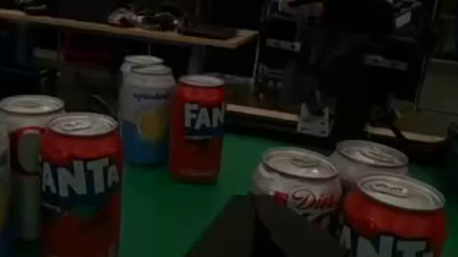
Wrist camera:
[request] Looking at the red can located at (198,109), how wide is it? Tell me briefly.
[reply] Looks like 6 cm.
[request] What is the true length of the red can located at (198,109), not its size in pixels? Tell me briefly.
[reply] It measures roughly 13 cm.
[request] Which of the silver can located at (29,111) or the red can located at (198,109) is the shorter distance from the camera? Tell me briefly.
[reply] The closer one is the silver can.
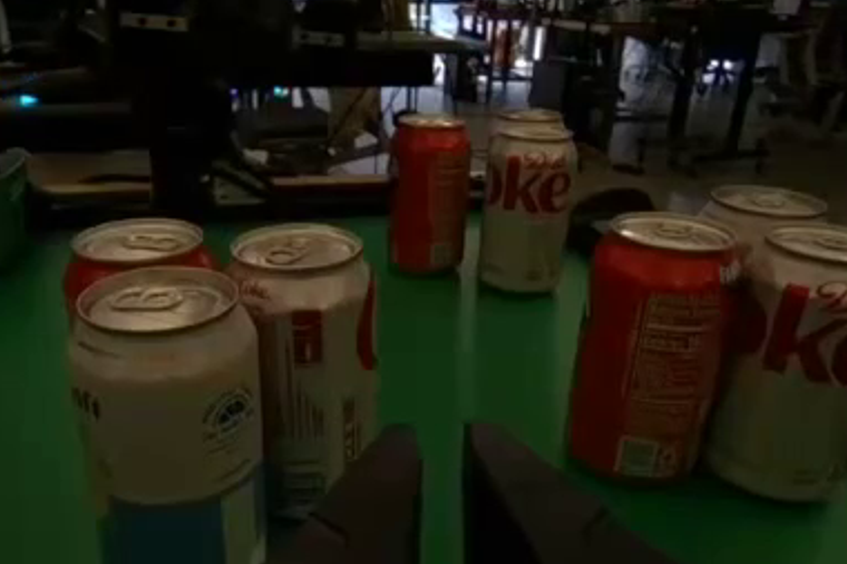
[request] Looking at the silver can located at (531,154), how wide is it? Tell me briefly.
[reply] Looks like 6 cm.
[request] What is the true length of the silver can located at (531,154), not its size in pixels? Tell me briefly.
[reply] It measures roughly 12 cm.
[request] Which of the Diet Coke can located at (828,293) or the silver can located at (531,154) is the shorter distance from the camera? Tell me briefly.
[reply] The closer one is the Diet Coke can.
